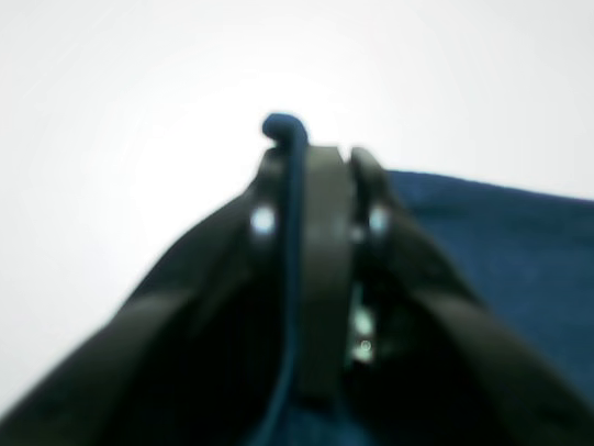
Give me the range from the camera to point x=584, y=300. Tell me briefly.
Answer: From where the picture was taken, point x=584, y=300 is about 0.160 m away.
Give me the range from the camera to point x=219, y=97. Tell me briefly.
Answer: From where the picture was taken, point x=219, y=97 is about 0.157 m away.
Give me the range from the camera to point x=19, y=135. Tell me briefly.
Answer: From where the picture was taken, point x=19, y=135 is about 0.154 m away.
